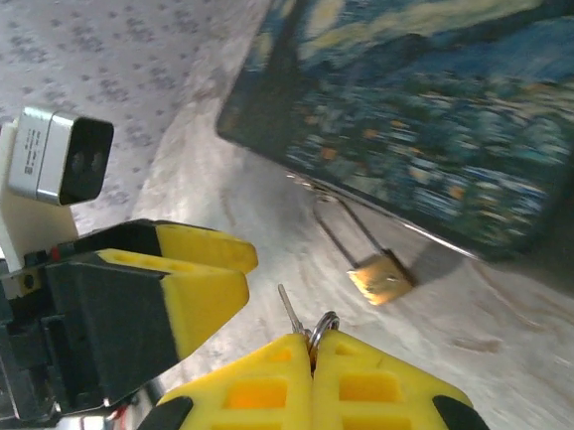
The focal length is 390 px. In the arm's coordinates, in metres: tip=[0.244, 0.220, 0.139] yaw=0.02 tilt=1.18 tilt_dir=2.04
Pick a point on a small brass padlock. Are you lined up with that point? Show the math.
Small brass padlock: at (380, 276)
Where the gripper would land if lowered vertically: (522, 387)
Gap right in the picture ≈ -0.051 m
Gap up in the picture ≈ 0.059 m
Picture right, in the arm's axes = (cos(yaw), sin(yaw)) = (cos(0.02), sin(0.02)) = (1.000, 0.020)
Picture up, in the arm's axes = (-sin(yaw), cos(yaw)) = (-0.020, 1.000)
Move = gap right × picture right + gap up × picture up = -0.051 × (1.000, 0.020) + 0.059 × (-0.020, 1.000) = (-0.052, 0.058) m
Target = tip + move = (0.244, 0.220) + (-0.052, 0.058) = (0.192, 0.278) m
Distance to move = √((-0.052)² + 0.058²) = 0.078 m
Lined up (within 0.02 m)? 0.078 ≥ 0.02, so no
